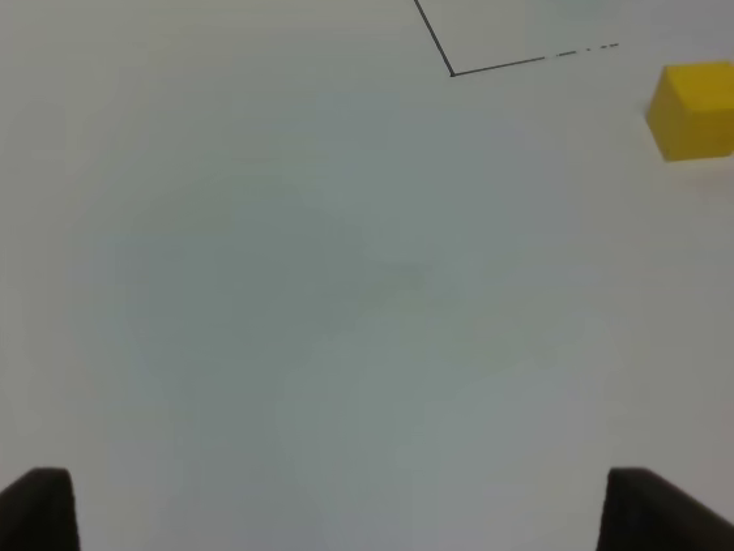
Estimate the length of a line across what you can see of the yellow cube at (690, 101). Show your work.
True size ≈ 5.7 cm
Edges: (690, 64), (690, 159)
Size in pixels = 159 − 64 = 95 px
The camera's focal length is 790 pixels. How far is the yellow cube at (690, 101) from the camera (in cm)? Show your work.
Depth = focal length × true size ÷ size in pixels = 790 × 5.7 ÷ 95 = 47.4 cm
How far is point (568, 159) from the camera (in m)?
0.491
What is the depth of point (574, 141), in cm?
50.2
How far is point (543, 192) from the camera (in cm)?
47.3
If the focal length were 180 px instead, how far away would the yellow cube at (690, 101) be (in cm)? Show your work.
Depth = focal length × true size ÷ size in pixels = 180 × 5.7 ÷ 95 = 10.8 cm
